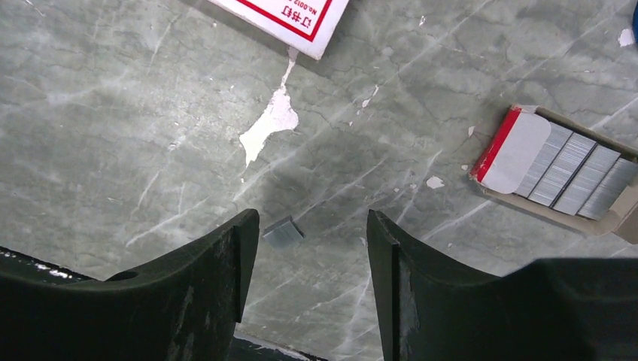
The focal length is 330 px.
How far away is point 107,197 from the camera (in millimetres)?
159

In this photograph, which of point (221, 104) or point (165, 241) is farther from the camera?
point (165, 241)

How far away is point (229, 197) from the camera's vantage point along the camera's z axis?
0.522 feet

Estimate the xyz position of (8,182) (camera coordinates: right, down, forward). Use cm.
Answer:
(-15.2, 0.2, 15.5)

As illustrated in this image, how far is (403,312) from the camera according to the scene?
8.1 cm

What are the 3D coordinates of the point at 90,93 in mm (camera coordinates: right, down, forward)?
(-101, -37, 139)

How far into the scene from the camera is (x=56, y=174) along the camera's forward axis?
0.505 ft

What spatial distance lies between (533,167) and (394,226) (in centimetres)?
7.7

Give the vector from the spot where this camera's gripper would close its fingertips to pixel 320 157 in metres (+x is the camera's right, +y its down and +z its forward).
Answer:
(0.004, -0.029, 0.002)

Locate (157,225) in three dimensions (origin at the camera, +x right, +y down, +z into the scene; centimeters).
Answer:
(-8.5, 2.4, 16.5)

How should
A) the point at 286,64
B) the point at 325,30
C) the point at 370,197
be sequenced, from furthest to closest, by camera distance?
the point at 370,197, the point at 286,64, the point at 325,30

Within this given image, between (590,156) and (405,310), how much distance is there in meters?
0.127

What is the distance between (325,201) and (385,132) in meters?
0.044

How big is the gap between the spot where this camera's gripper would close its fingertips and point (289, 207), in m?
0.018

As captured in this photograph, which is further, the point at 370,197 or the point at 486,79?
the point at 370,197

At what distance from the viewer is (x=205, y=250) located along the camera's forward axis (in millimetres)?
98

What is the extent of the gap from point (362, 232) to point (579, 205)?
10.5cm

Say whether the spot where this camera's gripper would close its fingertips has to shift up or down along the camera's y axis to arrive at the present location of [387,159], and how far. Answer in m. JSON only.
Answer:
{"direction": "up", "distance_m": 0.028}

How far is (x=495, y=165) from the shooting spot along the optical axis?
0.446 feet

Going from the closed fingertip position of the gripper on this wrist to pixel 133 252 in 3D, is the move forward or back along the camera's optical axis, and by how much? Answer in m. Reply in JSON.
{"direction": "forward", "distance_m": 0.023}

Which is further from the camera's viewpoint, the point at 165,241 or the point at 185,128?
the point at 165,241

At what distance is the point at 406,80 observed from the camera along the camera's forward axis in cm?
13.7

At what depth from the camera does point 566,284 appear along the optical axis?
0.034 meters

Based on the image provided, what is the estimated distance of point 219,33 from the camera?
0.130m

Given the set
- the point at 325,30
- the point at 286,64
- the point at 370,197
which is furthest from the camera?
the point at 370,197

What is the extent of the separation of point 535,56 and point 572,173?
57mm

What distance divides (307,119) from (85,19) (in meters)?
0.095
